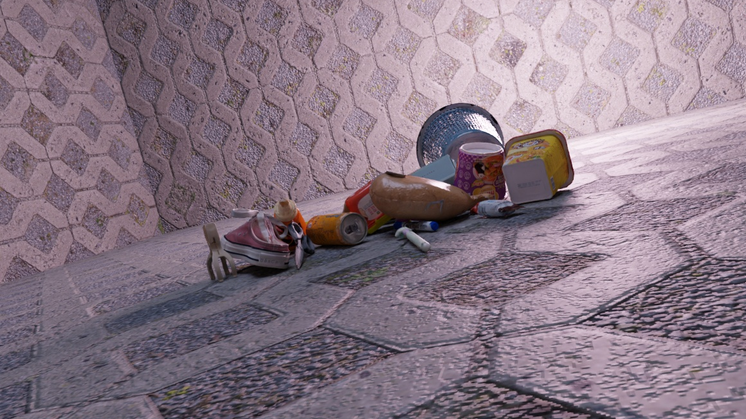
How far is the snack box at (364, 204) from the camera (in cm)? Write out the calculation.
Edge pixels: (354, 192), (380, 227)
Real span parallel to the image plane ~ 8.4 cm
Span in the image = sqrt((380 - 354)**2 + (227 - 192)**2) = 44 px
Focal length ~ 590 px
Depth = focal length * real span / span in the image = 590 * 8.4 / 44 = 112.6 cm
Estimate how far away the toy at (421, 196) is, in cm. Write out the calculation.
Edge pixels: (372, 181), (487, 199)
Real span parallel to the image plane ~ 20.5 cm
Span in the image = sqrt((487 - 372)**2 + (199 - 181)**2) = 116 px
Depth = focal length * real span / span in the image = 590 * 20.5 / 116 = 104.3 cm
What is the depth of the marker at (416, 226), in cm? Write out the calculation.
Edge pixels: (393, 225), (439, 226)
Real span parallel to the image plane ~ 7.9 cm
Span in the image = sqrt((439 - 393)**2 + (226 - 225)**2) = 46 px
Depth = focal length * real span / span in the image = 590 * 7.9 / 46 = 101.3 cm
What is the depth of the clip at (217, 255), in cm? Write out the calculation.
Edge pixels: (206, 224), (223, 280)
Real span parallel to the image plane ~ 9.8 cm
Span in the image = sqrt((223 - 206)**2 + (280 - 224)**2) = 59 px
Depth = focal length * real span / span in the image = 590 * 9.8 / 59 = 98.0 cm
